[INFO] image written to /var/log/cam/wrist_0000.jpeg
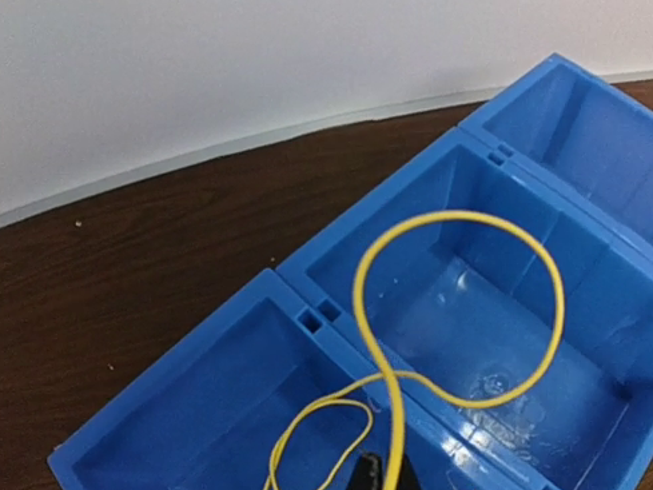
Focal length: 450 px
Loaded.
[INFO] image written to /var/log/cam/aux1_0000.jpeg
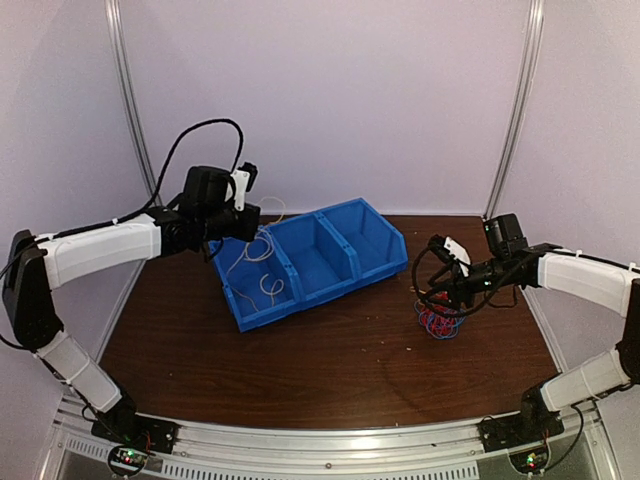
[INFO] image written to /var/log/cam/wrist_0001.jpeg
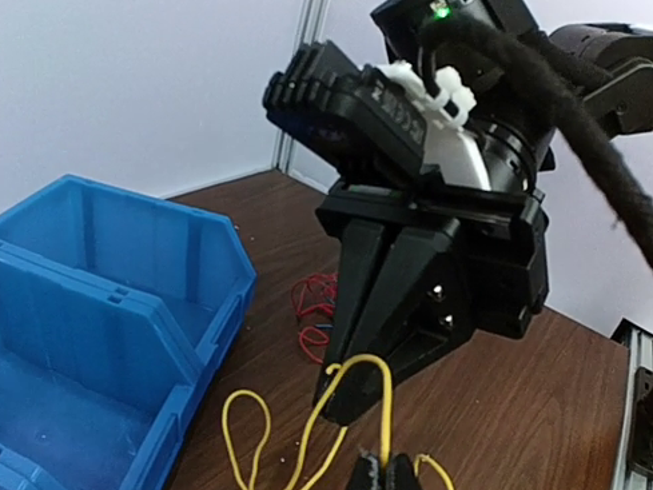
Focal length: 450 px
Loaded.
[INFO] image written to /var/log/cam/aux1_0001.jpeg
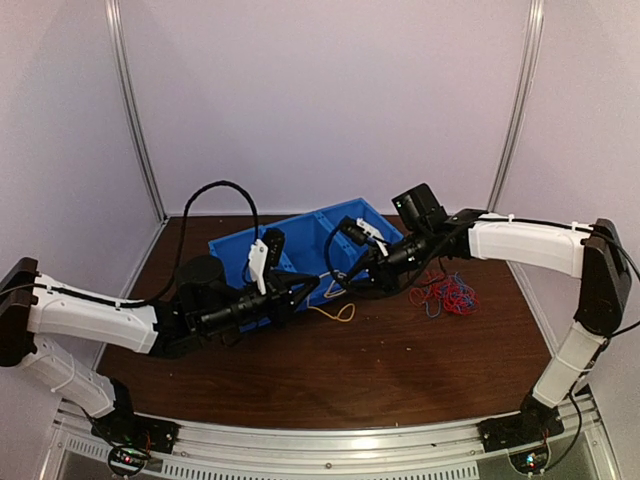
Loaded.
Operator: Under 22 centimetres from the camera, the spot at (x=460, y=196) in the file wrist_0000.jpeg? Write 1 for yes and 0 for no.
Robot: 0
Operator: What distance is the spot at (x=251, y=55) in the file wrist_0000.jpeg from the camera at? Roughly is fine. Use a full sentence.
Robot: The distance from the camera to the spot at (x=251, y=55) in the file wrist_0000.jpeg is 39 centimetres.
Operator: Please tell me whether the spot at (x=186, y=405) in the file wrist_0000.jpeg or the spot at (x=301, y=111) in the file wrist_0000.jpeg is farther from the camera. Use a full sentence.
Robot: Of the spot at (x=186, y=405) in the file wrist_0000.jpeg and the spot at (x=301, y=111) in the file wrist_0000.jpeg, the more distant from the viewpoint is the spot at (x=301, y=111) in the file wrist_0000.jpeg.
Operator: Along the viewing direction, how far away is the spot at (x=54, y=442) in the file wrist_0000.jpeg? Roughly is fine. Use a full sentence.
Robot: Looking through the camera, the spot at (x=54, y=442) in the file wrist_0000.jpeg is about 29 centimetres away.
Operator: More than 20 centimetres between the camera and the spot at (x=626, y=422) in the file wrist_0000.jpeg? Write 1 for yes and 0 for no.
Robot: 1
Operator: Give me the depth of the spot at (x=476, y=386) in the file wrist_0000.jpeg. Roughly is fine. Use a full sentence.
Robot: The range from the camera to the spot at (x=476, y=386) in the file wrist_0000.jpeg is 29 centimetres.
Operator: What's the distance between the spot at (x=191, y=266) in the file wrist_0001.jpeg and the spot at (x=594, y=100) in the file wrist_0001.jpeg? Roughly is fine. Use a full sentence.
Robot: The Euclidean distance from the spot at (x=191, y=266) in the file wrist_0001.jpeg to the spot at (x=594, y=100) in the file wrist_0001.jpeg measures 39 centimetres.
